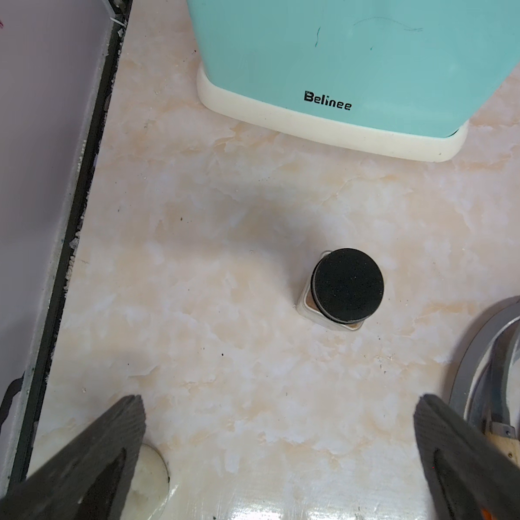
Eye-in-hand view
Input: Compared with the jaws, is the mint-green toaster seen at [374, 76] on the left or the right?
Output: Right
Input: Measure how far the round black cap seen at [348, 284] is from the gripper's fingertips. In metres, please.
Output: 0.094 m
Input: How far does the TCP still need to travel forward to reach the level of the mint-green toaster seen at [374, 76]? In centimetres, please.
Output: 19.1 cm
